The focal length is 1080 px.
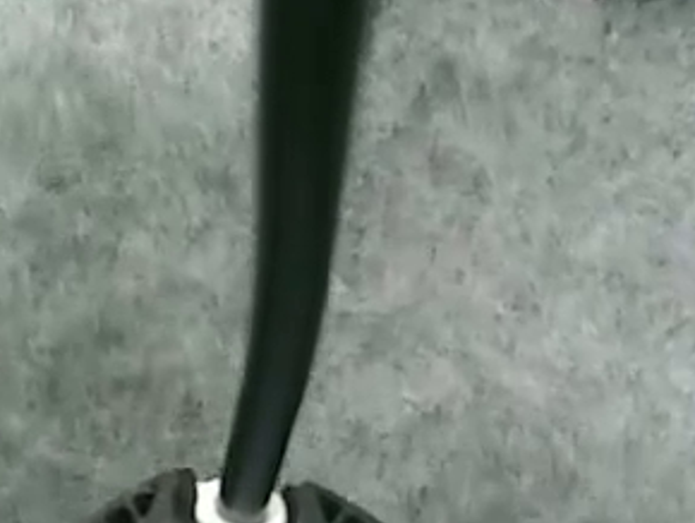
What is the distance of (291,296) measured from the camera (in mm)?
93

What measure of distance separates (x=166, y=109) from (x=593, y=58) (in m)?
0.078

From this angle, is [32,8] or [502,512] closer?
[502,512]

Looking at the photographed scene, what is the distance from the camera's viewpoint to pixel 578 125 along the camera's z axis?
0.646 ft

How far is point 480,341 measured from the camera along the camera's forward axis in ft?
0.607

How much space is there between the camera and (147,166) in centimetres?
19.6

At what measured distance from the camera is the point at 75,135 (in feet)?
0.649

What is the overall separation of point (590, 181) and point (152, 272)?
79 mm

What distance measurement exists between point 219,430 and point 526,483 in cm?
5.2

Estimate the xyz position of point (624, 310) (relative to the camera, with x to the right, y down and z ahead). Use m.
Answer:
(0.047, 0.009, 0.186)

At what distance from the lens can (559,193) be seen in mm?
193

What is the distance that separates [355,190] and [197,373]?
0.140 ft

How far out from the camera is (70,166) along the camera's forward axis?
0.643ft

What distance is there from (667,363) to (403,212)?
52mm

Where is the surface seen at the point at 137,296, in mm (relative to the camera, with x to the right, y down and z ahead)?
(-37, 6, 188)

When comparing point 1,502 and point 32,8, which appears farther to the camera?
point 32,8

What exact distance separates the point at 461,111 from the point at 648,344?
0.053 metres

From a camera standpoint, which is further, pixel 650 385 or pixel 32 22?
pixel 32 22

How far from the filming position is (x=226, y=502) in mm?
120

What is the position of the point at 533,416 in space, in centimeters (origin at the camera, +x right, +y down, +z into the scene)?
(3.1, 2.6, 18.1)

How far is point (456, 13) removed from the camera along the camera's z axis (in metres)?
0.204
